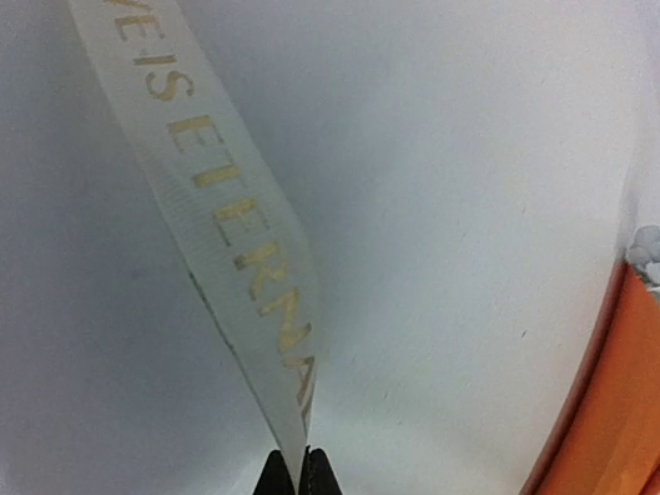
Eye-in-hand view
Distance from camera: which is greater, the spot at 227,369 or the spot at 565,407?
[a] the spot at 565,407 [b] the spot at 227,369
Answer:
[a] the spot at 565,407
Does the gap between the lens and the spot at 162,445 exceed 200mm?
[a] Yes [b] No
Answer:
[b] No
Work out how far the spot at 303,165 is from the camera's viewpoint.
[a] 107mm [b] 11mm [c] 50mm [d] 24mm
Answer:
[a] 107mm
How far from the camera would you say the spot at 343,365 is?
[a] 256mm [b] 124mm [c] 60mm [d] 527mm
Answer:
[b] 124mm
Check: the spot at 533,9 nearer than 80mm to camera?
[a] No [b] Yes
Answer:
[a] No
